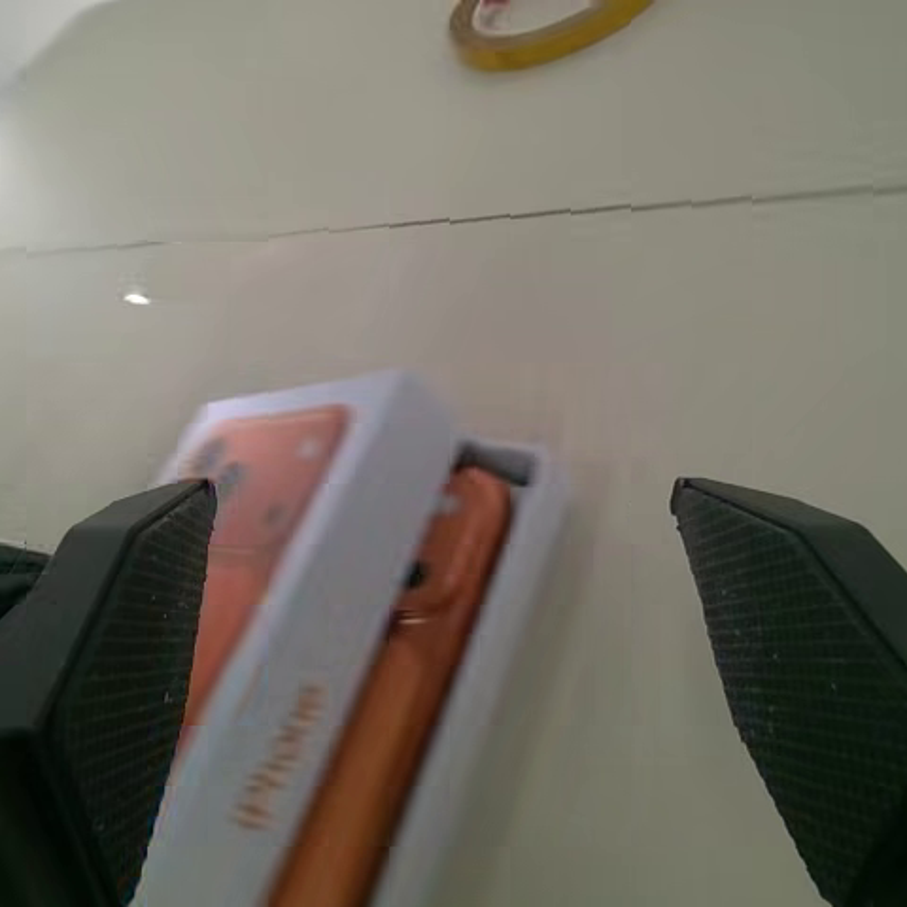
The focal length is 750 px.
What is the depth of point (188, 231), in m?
0.39
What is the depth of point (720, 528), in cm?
9.2
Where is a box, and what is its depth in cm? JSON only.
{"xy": [282, 700], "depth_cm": 15.5}
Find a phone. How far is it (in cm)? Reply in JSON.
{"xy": [333, 868], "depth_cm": 14.4}
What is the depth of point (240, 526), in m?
0.19
